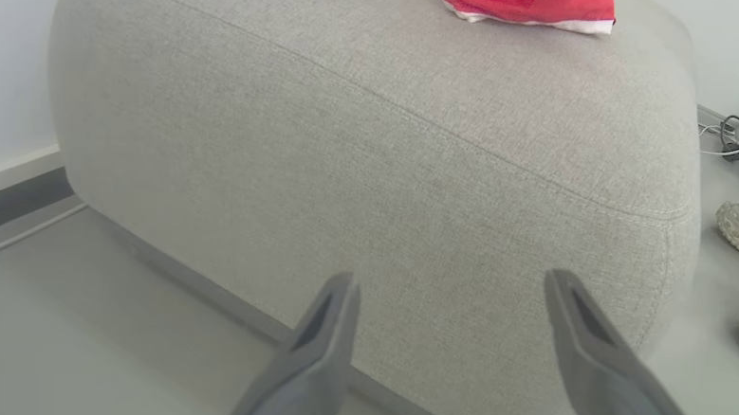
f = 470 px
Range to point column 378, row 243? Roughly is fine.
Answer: The estimated depth of point column 378, row 243 from the camera is 31 cm.
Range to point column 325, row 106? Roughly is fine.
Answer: The estimated depth of point column 325, row 106 from the camera is 31 cm.
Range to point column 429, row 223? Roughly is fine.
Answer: The estimated depth of point column 429, row 223 from the camera is 29 cm.
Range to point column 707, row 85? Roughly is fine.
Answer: The estimated depth of point column 707, row 85 from the camera is 123 cm.
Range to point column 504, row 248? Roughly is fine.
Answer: The estimated depth of point column 504, row 248 from the camera is 27 cm.
